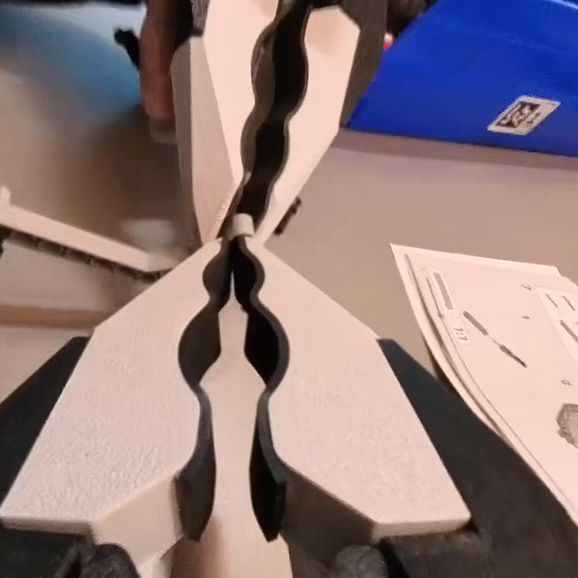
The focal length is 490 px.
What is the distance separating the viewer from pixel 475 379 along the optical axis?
0.766 feet

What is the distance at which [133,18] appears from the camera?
0.948ft

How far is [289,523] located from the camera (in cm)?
7.4

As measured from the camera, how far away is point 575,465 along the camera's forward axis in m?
0.21

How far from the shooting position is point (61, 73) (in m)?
0.24

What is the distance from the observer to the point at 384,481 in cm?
7.1

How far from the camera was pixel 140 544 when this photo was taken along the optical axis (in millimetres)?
67

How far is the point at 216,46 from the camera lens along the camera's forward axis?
146 millimetres
